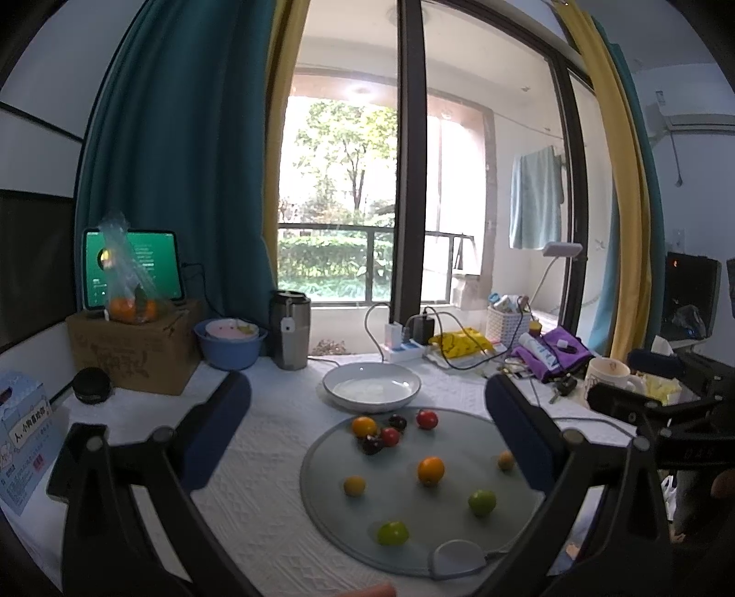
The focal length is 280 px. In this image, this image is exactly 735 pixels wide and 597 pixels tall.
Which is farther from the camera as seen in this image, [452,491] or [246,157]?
[246,157]

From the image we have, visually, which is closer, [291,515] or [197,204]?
[291,515]

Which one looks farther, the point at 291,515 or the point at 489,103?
the point at 489,103

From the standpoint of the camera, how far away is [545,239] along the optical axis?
150.5 centimetres

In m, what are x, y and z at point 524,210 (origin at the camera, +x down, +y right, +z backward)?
(-0.601, 1.113, -1.671)

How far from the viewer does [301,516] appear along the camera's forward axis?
0.729ft

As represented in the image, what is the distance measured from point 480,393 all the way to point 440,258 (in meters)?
2.002

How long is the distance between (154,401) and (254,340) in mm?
241

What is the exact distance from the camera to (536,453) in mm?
67

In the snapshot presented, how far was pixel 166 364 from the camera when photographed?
382mm

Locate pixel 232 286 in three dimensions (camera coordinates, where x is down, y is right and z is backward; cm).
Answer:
(-2.3, -30.2, -59.5)

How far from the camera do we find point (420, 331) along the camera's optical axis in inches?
27.05

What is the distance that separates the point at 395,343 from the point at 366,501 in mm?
439

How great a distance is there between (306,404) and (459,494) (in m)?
0.294

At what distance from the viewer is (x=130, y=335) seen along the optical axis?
351mm

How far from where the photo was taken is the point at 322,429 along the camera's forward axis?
387mm

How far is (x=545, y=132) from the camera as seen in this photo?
4.541ft

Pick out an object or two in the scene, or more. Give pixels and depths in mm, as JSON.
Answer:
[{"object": "round grey mat", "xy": [459, 441], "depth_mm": 354}, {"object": "steel tumbler", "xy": [289, 329], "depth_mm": 546}, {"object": "blue basin", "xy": [231, 343], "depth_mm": 492}, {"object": "empty white bowl", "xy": [372, 386], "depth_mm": 520}, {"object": "cardboard box", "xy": [133, 351], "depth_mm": 358}]
